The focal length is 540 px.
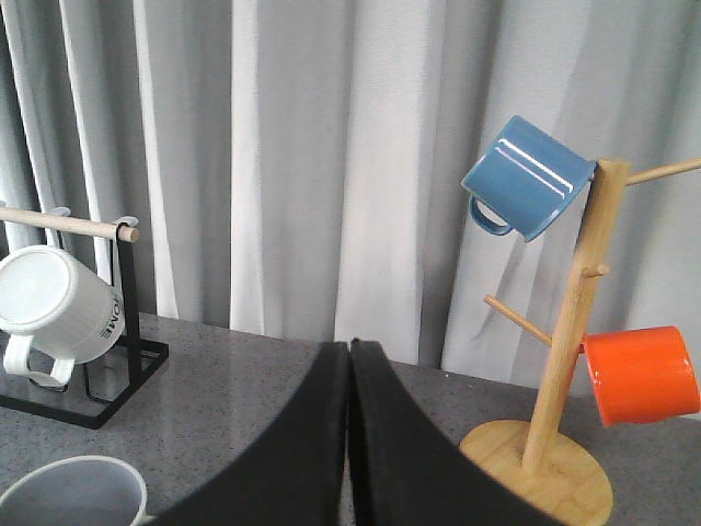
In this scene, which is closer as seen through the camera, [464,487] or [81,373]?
[464,487]

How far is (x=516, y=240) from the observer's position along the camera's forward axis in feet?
1.80

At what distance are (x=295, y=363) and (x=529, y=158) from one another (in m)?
0.37

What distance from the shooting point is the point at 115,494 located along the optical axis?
0.35 meters

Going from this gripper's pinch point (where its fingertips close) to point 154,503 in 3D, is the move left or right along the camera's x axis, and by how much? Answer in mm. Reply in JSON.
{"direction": "left", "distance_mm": 156}

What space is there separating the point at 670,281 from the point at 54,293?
56.7 cm

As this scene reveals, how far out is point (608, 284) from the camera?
586mm

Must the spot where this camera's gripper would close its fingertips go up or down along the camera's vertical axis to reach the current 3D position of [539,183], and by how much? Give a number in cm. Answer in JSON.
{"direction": "up", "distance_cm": 7.7}

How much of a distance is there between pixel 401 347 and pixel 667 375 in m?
0.30

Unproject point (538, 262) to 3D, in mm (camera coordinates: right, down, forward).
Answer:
(196, 12, 553)

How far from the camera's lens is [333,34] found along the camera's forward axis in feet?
1.78

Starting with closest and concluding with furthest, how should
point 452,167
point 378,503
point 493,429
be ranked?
1. point 378,503
2. point 493,429
3. point 452,167

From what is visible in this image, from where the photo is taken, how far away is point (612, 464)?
0.51 metres

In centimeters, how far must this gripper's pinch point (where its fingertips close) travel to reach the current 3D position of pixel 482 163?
29.9

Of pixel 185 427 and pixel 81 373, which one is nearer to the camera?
pixel 185 427

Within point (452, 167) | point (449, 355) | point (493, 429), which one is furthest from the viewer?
point (449, 355)

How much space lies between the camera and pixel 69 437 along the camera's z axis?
0.49 meters

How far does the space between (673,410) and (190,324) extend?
52.5cm

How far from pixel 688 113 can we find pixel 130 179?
24.20 inches

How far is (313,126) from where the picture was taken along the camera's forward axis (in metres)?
0.59

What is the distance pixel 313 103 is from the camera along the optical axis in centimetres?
57.7

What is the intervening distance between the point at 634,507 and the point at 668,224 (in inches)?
10.25

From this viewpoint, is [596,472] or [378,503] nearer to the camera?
[378,503]

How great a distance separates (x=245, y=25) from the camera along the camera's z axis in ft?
1.72

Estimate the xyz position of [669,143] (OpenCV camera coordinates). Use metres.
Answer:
(0.307, -0.102, 0.518)

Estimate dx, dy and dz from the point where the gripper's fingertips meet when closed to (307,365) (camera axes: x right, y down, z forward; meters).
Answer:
(-0.049, 0.101, 0.507)

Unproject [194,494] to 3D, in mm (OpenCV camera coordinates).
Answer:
(-19, 30, 67)
